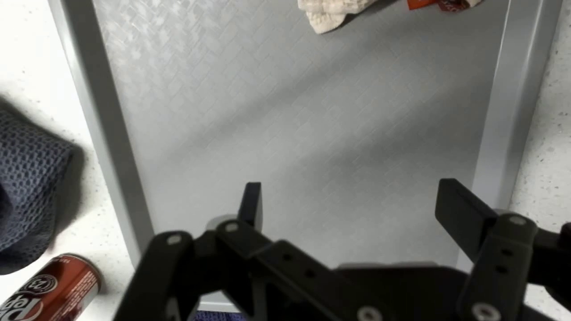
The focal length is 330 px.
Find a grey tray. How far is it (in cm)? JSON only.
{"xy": [303, 111], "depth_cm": 23.5}
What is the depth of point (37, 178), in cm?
25.0
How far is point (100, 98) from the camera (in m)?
0.238
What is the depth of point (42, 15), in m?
0.231
